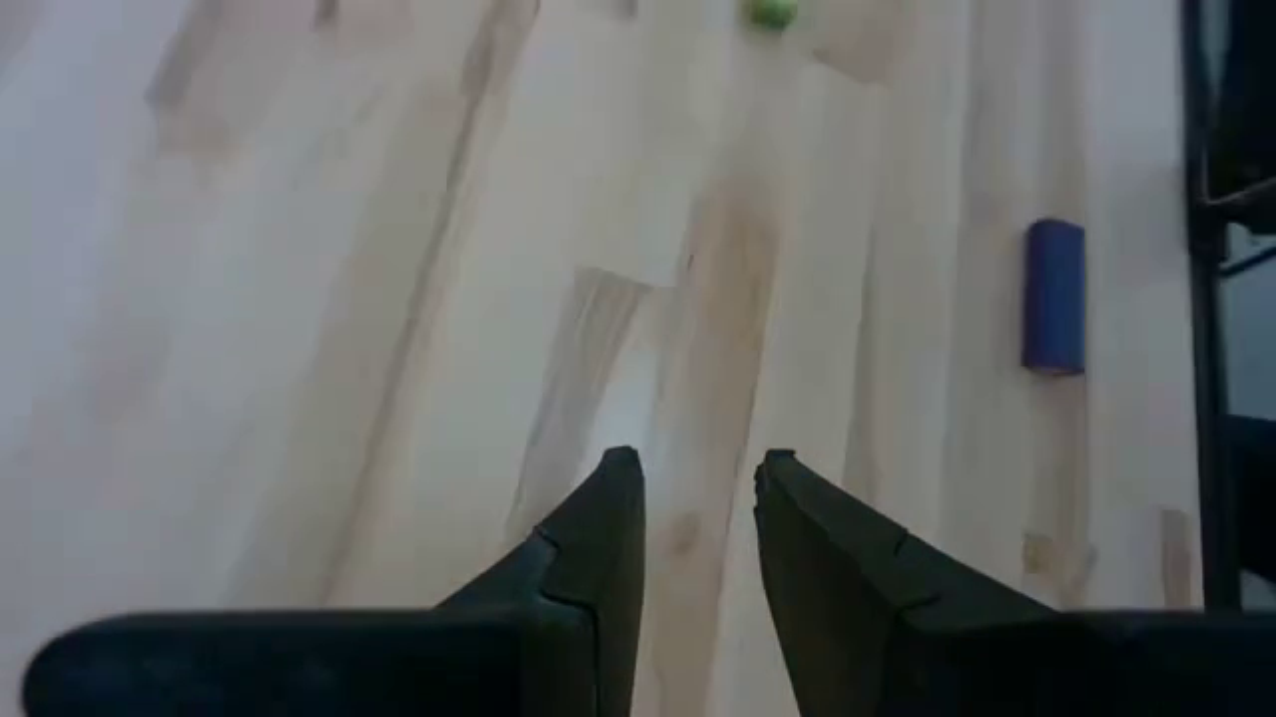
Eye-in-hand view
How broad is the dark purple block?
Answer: Roughly 2.7 cm
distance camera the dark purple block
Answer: Roughly 31.3 cm
